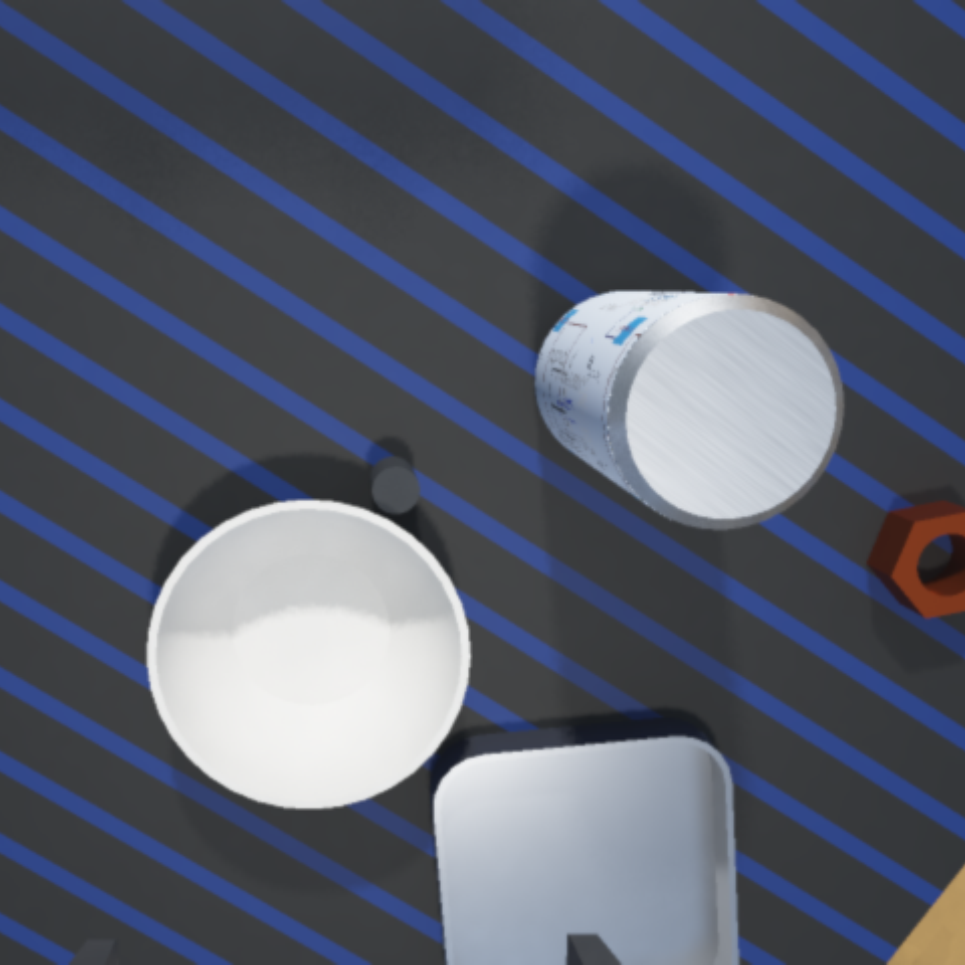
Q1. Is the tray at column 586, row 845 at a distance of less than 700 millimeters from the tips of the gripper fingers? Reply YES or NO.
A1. YES.

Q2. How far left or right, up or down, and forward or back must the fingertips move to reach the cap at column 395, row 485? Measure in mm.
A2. 20 millimeters right, then 11 millimeters up, then 270 millimeters forward.

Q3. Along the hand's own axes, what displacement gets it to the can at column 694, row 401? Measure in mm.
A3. 97 millimeters right, then 52 millimeters up, then 173 millimeters forward.

